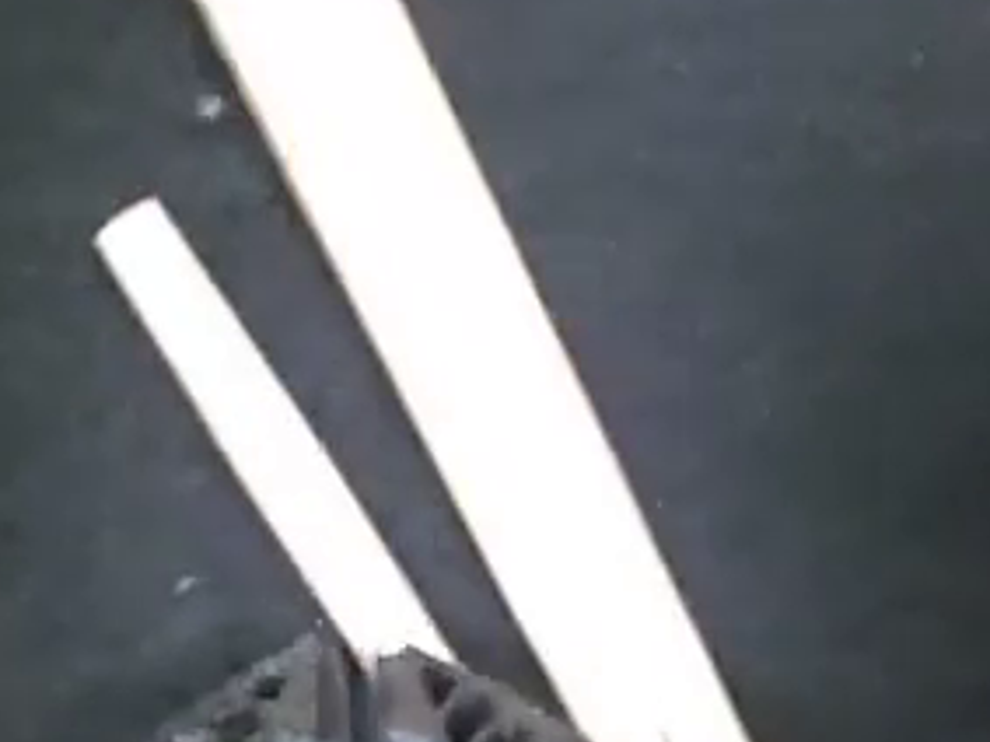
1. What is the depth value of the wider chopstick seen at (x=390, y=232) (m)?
I'd say 0.124 meters.
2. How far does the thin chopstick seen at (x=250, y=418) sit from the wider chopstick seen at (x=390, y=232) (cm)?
Approximately 2.0 centimeters.
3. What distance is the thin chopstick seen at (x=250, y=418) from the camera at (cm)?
13.1 centimeters or so.
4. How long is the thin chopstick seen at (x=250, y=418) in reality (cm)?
It's about 4.4 centimeters long.
